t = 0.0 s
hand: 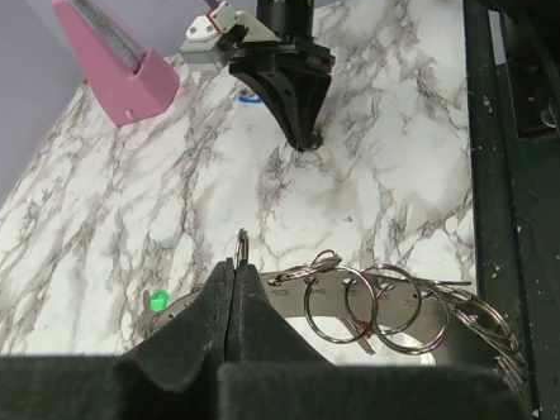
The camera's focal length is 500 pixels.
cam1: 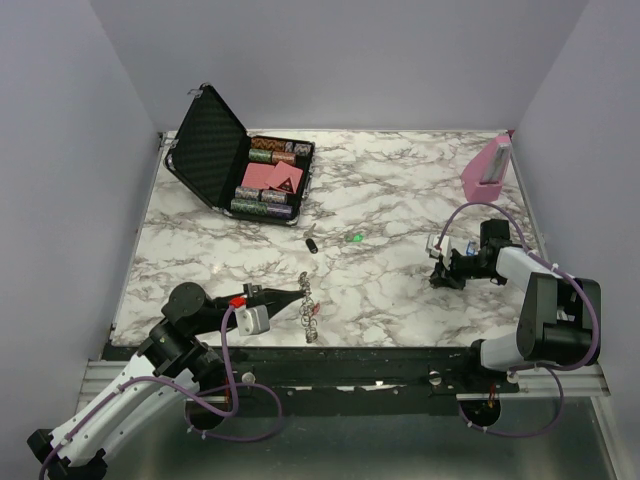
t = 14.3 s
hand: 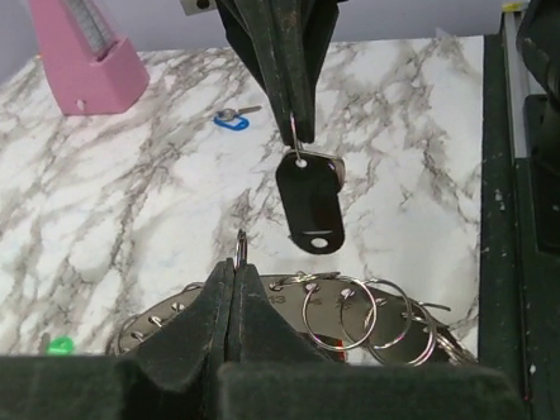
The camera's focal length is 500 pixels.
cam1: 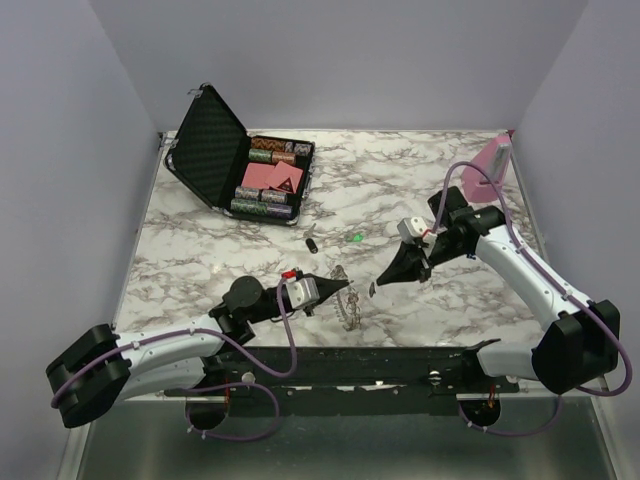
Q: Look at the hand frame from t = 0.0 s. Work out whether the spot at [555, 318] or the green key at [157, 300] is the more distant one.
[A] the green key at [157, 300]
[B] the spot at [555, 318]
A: A
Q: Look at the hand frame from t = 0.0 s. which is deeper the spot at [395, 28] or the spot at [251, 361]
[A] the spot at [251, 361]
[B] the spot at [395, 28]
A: B
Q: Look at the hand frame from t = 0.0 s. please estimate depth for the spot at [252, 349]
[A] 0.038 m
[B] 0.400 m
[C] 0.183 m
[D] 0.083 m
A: D
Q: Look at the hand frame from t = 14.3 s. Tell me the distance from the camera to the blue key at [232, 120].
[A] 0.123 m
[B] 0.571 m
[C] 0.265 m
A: B
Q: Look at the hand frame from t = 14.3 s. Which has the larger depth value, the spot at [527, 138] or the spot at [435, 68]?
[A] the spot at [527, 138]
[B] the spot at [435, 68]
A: B
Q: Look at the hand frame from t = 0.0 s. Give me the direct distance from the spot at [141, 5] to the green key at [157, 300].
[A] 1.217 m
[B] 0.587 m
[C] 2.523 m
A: B
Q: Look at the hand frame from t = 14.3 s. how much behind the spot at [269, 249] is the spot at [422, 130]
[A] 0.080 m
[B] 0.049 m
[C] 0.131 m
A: A
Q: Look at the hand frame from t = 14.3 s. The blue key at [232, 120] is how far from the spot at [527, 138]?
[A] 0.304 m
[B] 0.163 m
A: A
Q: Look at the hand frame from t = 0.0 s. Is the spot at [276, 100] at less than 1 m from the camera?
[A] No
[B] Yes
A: B
